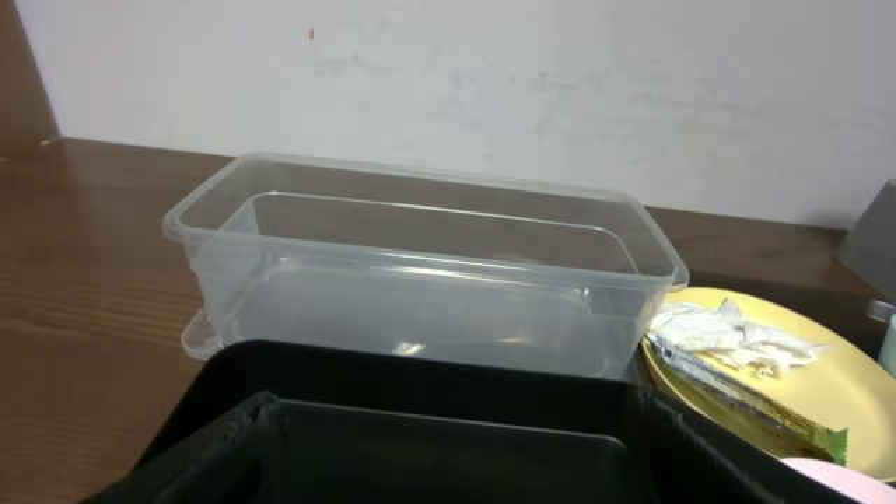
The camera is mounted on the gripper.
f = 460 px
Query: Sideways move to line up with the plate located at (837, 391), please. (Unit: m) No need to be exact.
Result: right: 0.29
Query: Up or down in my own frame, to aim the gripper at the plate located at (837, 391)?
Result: down
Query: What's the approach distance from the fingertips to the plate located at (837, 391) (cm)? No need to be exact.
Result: 19
